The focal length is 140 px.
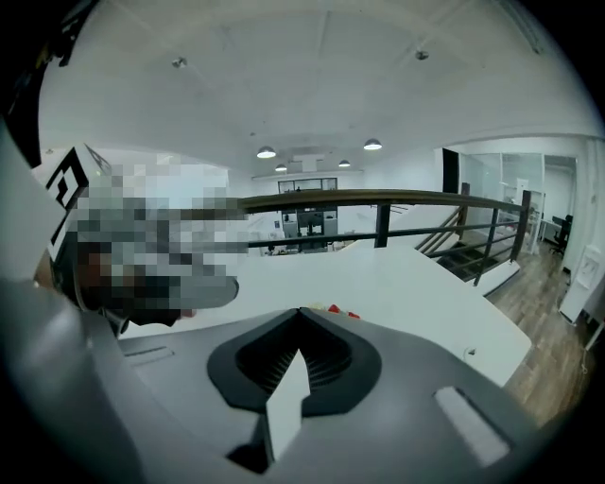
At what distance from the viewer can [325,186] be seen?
22.636 ft

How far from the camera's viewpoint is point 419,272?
0.391 metres

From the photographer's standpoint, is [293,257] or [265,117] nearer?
[293,257]

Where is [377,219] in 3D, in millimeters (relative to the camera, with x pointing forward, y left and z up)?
(700, -402, 103)

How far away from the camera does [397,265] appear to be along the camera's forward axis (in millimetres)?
454

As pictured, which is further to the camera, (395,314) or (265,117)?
(265,117)

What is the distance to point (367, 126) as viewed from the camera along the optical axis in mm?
3683

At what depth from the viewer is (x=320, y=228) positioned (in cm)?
772.2

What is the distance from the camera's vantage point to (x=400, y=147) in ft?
11.787

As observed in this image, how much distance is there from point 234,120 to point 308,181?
4289 mm

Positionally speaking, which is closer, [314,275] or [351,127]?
[314,275]

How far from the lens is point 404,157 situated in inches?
143.96

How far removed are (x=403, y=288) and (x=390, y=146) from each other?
18.700 ft

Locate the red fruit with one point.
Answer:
(335, 308)

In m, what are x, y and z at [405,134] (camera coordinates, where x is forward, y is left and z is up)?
(3.103, -3.067, 3.110)

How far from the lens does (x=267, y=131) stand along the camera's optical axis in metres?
3.989

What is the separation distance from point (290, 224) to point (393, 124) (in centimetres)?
617.1

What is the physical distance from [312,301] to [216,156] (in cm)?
471.3
